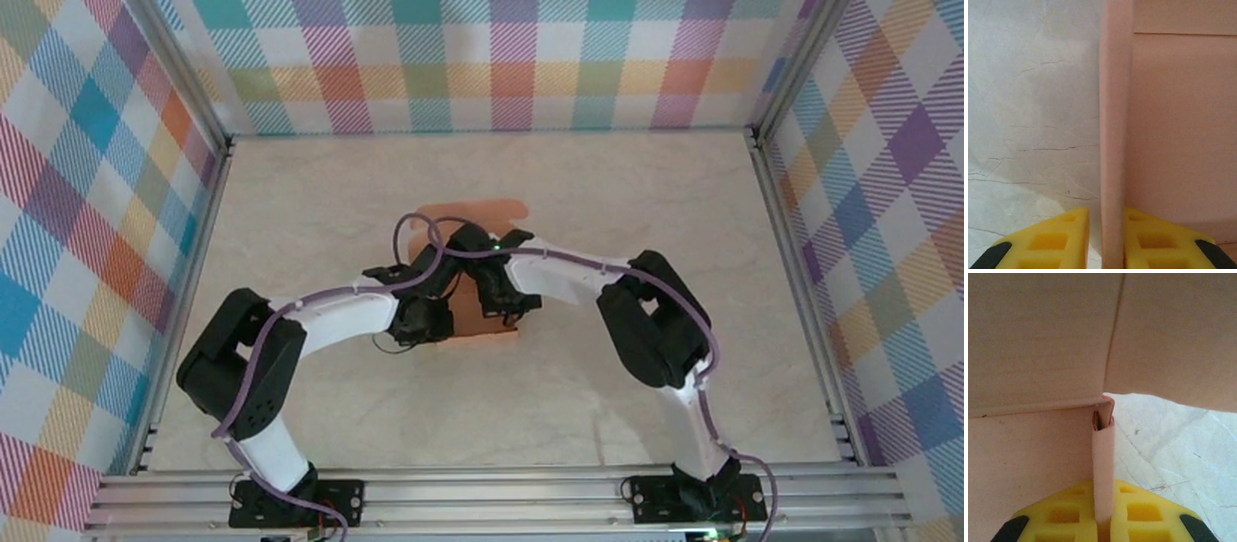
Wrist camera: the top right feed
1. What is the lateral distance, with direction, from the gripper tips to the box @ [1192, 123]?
It comes to 39mm right.
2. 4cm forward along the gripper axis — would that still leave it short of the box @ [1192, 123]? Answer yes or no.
No.
